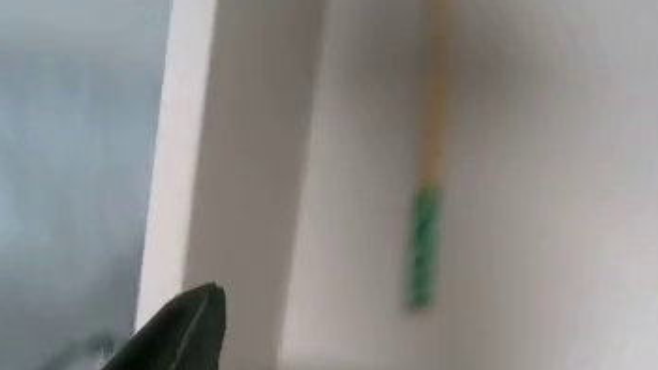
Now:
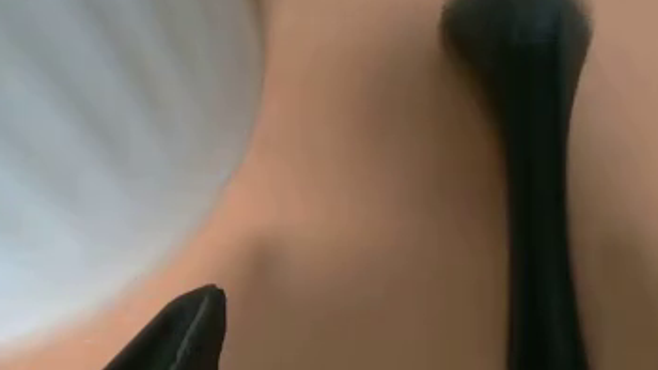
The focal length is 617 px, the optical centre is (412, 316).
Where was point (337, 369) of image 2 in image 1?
out of view
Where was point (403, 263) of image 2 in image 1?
out of view
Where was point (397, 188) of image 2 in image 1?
out of view
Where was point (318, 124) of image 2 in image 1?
out of view
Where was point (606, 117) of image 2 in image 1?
out of view
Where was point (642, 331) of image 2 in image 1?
out of view
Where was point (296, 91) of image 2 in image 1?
out of view
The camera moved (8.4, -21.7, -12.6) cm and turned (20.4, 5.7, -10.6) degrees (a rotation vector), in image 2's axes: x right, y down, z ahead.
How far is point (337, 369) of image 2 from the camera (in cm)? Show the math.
Match in image 1: out of view, so can't triangulate
Depth: about 17.4 cm
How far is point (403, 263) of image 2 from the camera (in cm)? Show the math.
Match in image 1: out of view, so can't triangulate
Depth: about 18.5 cm
